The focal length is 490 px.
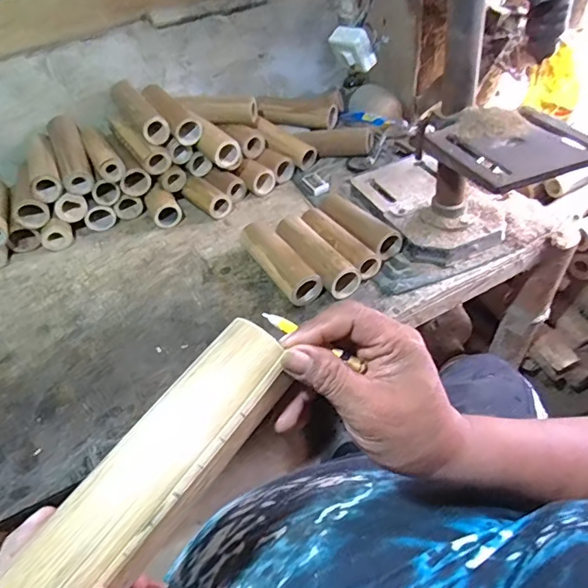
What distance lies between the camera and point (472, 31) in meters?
0.618

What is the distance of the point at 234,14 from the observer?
3.338 ft

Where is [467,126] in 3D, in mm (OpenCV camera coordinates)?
(228, -220, 645)

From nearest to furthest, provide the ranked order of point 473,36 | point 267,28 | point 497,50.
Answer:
point 473,36, point 497,50, point 267,28

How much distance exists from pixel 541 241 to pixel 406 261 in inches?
9.03

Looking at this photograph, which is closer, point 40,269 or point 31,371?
point 31,371

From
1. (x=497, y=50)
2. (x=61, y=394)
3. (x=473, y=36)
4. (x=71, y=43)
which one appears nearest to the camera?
(x=473, y=36)

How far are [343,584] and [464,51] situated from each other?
630 millimetres

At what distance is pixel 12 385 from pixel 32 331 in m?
0.103

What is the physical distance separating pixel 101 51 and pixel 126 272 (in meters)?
0.456

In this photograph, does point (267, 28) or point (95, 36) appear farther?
point (267, 28)

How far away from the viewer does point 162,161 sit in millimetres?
940

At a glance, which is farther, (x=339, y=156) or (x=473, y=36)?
(x=339, y=156)

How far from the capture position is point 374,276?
801 mm

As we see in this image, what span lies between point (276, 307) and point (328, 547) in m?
0.496

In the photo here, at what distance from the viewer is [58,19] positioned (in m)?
0.912

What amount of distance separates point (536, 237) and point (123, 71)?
2.784 ft

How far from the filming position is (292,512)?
364 millimetres

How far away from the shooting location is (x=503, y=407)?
2.088 feet

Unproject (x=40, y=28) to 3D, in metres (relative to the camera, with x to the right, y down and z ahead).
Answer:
(-0.474, -0.497, 0.913)

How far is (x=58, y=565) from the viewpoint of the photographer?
23.0 cm

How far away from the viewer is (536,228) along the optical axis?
2.702 ft

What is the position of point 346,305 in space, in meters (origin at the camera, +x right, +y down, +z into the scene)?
(0.031, 0.007, 0.289)
